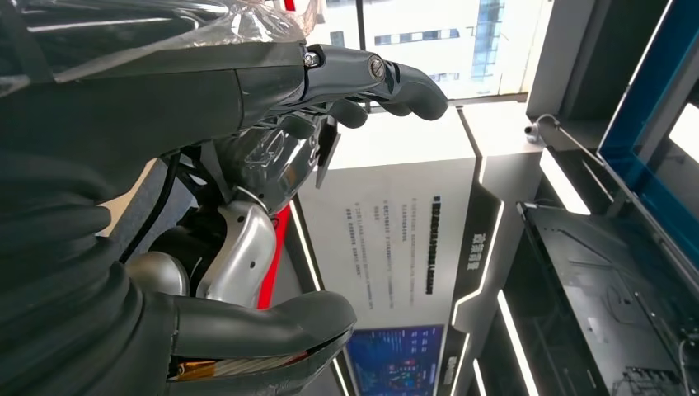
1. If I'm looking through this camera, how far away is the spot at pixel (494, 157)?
roughly 2.652 meters
